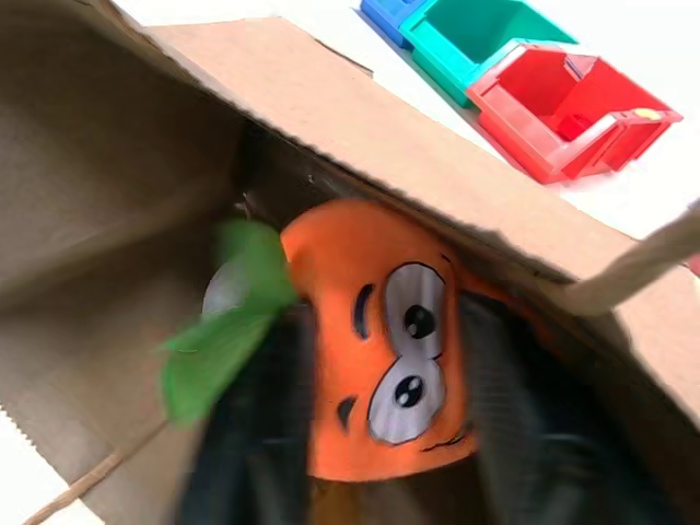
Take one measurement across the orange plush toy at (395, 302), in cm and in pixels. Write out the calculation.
Physical size ≈ 6.3 cm
Endpoints: (384, 209), (416, 472)
Size in the image = √((416 - 384)² + (472 - 209)²) = 265 px
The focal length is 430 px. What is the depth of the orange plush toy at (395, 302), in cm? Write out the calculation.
Distance = focal length · physical size / size in the image = 430 · 6.3 / 265 = 10.2 cm
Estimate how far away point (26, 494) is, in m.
0.136
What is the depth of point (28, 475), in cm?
13.9
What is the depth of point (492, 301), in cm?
8.6
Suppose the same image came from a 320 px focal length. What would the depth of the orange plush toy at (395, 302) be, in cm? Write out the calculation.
Distance = focal length · physical size / size in the image = 320 · 6.3 / 265 = 7.6 cm
